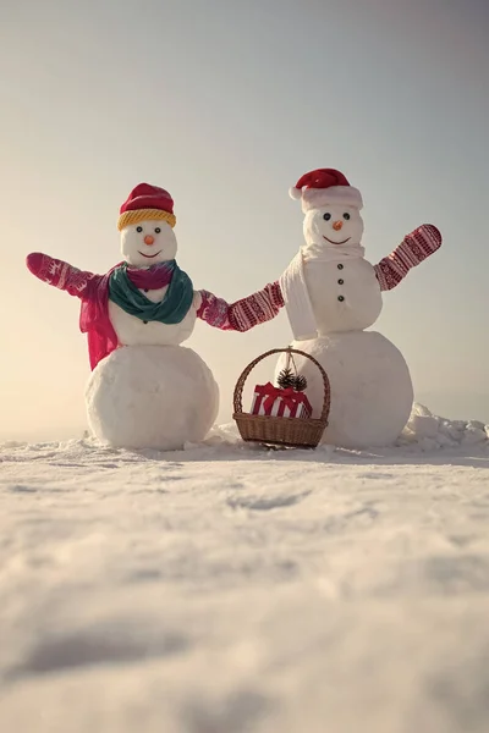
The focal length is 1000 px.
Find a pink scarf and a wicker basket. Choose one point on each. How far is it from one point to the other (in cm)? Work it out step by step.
Pink scarf: at (100, 307), depth ≈ 386.6 cm
Wicker basket: at (276, 424), depth ≈ 359.0 cm
Offset in the image plane ≈ 79.9 cm
Depth offset = 386.6 - 359.0 = 27.6 cm
Total distance = √(offset in the image plane² + depth offset²) = √(79.9² + 27.6²) = 84.5 cm
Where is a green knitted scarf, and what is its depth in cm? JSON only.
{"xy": [153, 281], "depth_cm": 381.4}
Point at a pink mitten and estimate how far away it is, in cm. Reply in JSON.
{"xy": [58, 273], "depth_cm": 396.0}
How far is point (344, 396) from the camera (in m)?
3.75
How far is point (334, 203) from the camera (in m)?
3.86
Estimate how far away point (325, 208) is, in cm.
387.7
